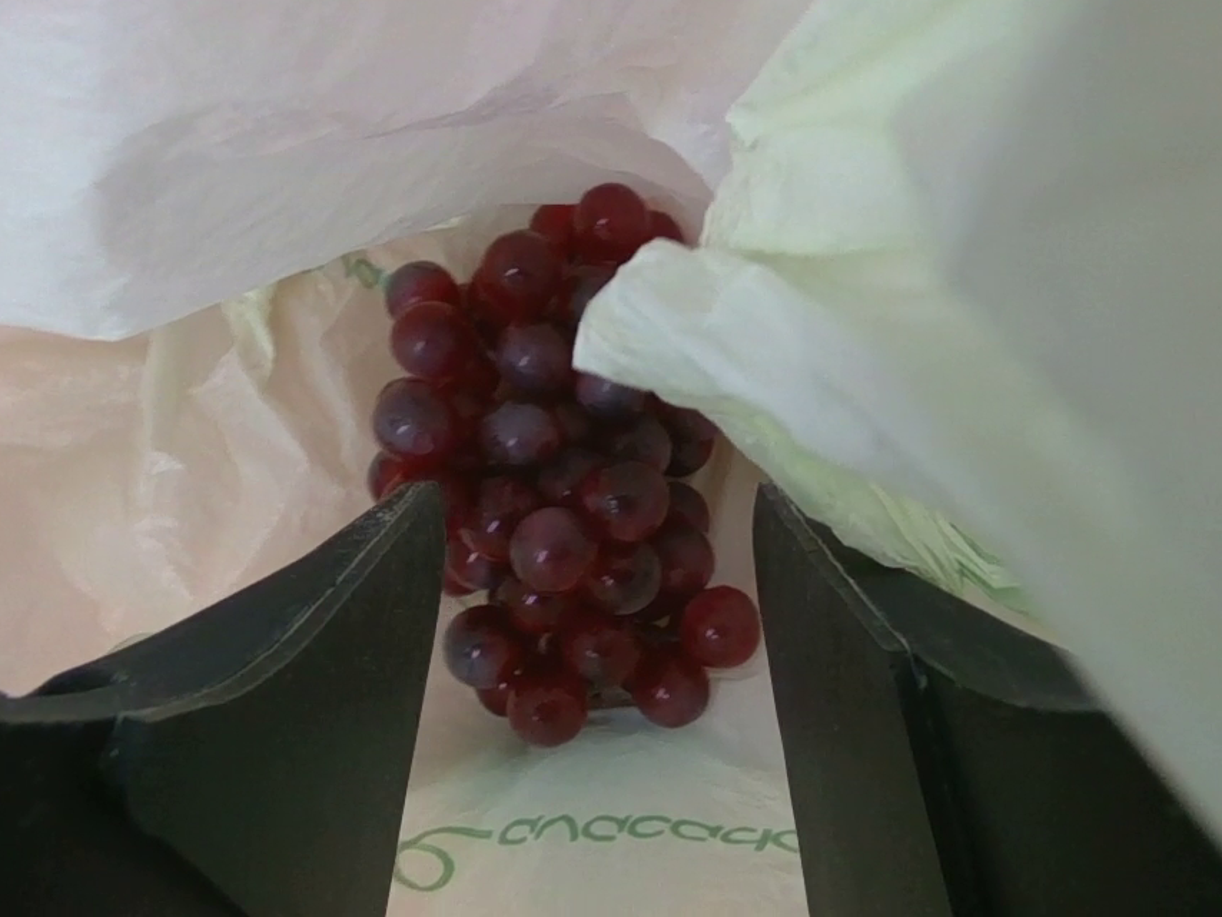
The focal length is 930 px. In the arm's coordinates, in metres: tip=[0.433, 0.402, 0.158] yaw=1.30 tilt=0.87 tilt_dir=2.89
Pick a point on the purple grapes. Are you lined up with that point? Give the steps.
Purple grapes: at (545, 467)
Where the gripper would land if it went straight down: (608, 469)
Offset right in the picture: about -0.016 m
Offset up in the picture: about 0.000 m
Picture right, in the arm's axes = (cos(yaw), sin(yaw)) = (cos(1.30), sin(1.30)) = (0.267, 0.964)
Picture up, in the arm's axes = (-sin(yaw), cos(yaw)) = (-0.964, 0.267)
Move = offset right * picture right + offset up * picture up = -0.016 * (0.267, 0.964) + 0.000 * (-0.964, 0.267) = (-0.004, -0.015) m
Target = tip + move = (0.433, 0.402) + (-0.004, -0.015) = (0.429, 0.387) m
Distance to move = sqrt((-0.004)^2 + (-0.015)^2) = 0.016 m
Lined up (within 0.02 m)? 0.016 < 0.02, so yes
